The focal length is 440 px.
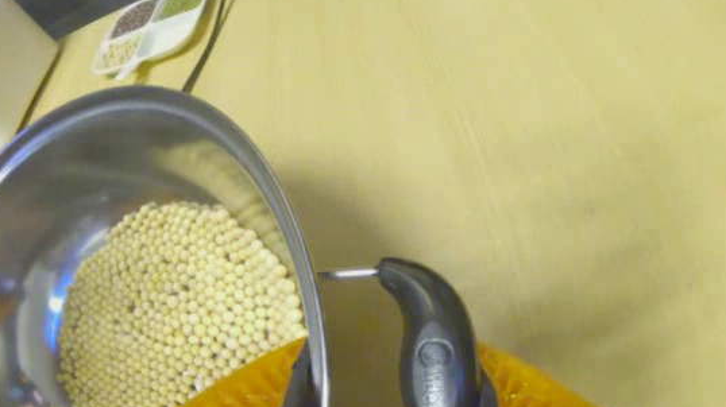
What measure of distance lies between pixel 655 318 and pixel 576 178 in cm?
12.3

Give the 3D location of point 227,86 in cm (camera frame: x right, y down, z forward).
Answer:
(-13.5, -12.8, 40.0)

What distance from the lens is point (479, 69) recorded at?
338 mm

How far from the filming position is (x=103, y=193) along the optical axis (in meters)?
0.228

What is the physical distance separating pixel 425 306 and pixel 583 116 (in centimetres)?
26.1

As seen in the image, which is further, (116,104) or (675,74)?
(675,74)

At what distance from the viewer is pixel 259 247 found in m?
0.206

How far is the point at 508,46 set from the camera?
341 millimetres

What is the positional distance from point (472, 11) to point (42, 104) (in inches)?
23.02

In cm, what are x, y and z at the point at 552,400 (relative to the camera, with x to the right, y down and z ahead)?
(4.9, 6.1, 9.6)

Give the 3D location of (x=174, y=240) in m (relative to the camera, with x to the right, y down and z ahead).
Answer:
(-0.103, 0.025, 0.222)

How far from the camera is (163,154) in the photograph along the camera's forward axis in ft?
0.671

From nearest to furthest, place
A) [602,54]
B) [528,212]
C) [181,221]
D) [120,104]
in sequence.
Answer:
[120,104] → [181,221] → [528,212] → [602,54]

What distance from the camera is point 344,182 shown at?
1.046 ft

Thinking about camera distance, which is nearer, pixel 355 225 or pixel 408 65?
pixel 355 225

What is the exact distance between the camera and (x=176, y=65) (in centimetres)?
43.5

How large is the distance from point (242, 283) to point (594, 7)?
16.11 inches

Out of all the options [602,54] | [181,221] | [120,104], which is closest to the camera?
[120,104]

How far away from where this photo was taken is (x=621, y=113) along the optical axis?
287 millimetres

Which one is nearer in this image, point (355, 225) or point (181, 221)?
point (181, 221)

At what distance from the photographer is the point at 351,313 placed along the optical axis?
0.270 metres

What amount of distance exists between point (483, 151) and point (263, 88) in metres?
0.215

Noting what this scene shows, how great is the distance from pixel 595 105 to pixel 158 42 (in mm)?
466
